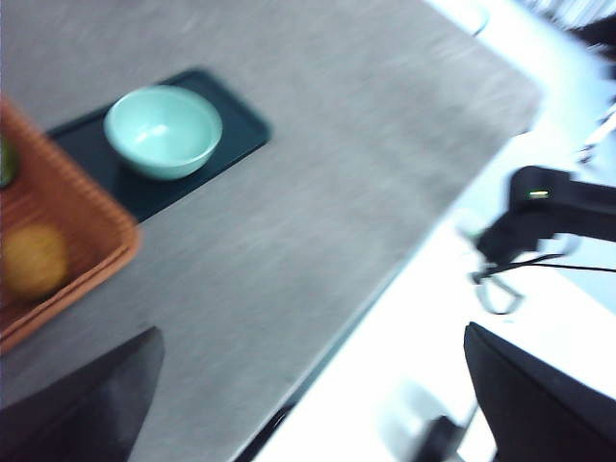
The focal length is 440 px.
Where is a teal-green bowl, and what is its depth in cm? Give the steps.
Position in the image: (164, 129)
Endpoints: (128, 93), (201, 166)
Size in pixels = sqrt((201 - 128)^2 + (166 - 93)^2) = 103 px
Real size ≈ 12.5 cm
Depth = focal length * real size / size in pixels = 440 * 12.5 / 103 = 53.4 cm
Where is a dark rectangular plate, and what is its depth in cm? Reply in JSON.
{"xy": [82, 139], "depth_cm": 54.3}
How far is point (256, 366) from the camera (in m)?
0.45
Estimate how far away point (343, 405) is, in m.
0.45
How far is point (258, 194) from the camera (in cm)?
57.2
